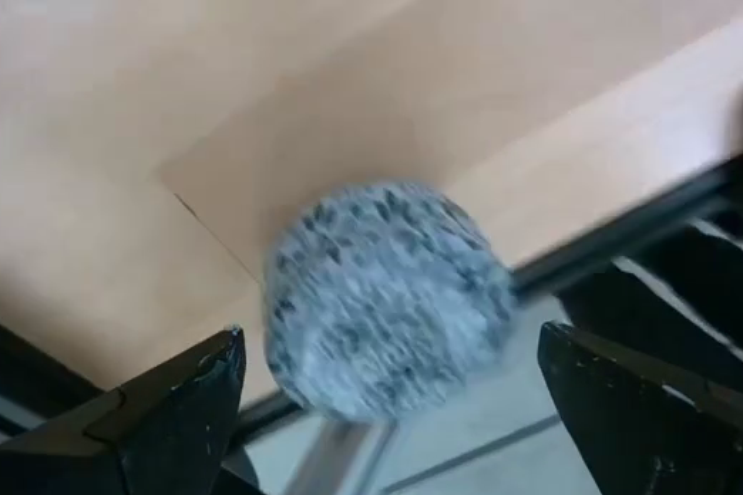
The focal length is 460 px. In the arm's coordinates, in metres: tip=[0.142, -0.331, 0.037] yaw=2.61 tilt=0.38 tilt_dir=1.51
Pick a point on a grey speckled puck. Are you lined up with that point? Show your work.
Grey speckled puck: at (386, 299)
Spot straight below the gripper: (389, 341)
Offset right in the picture ~ -0.002 m
Offset up in the picture ~ 0.016 m
Picture right, in the arm's axes = (cos(yaw), sin(yaw)) = (cos(2.61), sin(2.61)) = (-0.862, 0.507)
Picture up, in the arm's axes = (-sin(yaw), cos(yaw)) = (-0.507, -0.862)
Move = offset right * picture right + offset up * picture up = -0.002 * (-0.862, 0.507) + 0.016 * (-0.507, -0.862) = (-0.006, -0.015) m
Target = tip + move = (0.142, -0.331) + (-0.006, -0.015) = (0.136, -0.346) m
Distance to move = sqrt((-0.006)**2 + (-0.015)**2) = 0.016 m
Lined up (within 0.02 m)? 0.016 < 0.02, so yes
